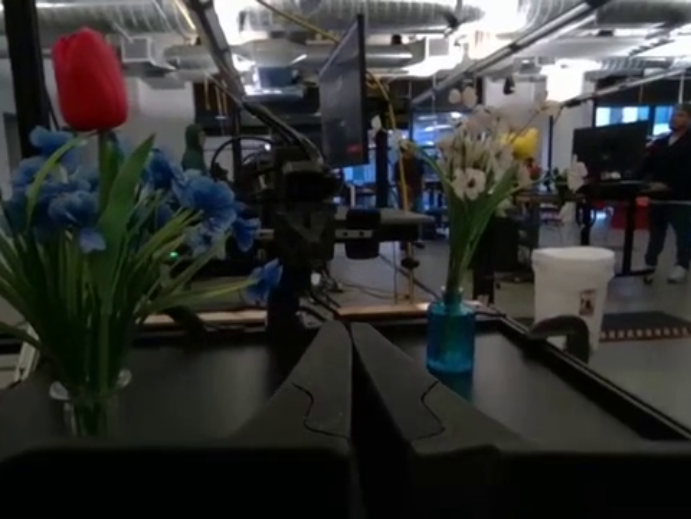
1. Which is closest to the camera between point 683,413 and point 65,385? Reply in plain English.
In the depth comparison of point 683,413 and point 65,385, the closer one is point 65,385.
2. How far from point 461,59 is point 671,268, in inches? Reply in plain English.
Point 461,59 lies at a distance from point 671,268 of about 121.6 in.
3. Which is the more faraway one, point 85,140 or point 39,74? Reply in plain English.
In this photo, of point 85,140 and point 39,74, the more distant one is point 39,74.
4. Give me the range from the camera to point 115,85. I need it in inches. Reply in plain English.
Looking through the camera, point 115,85 is about 8.6 in away.
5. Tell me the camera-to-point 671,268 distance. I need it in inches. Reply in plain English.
From the lens, point 671,268 is about 185.0 in away.
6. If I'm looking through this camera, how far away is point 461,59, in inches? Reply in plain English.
Along the camera's viewing axis, point 461,59 is 219.5 in out.
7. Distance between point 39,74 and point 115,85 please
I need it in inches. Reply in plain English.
Taking depth into account, point 39,74 and point 115,85 are 22.5 in apart.
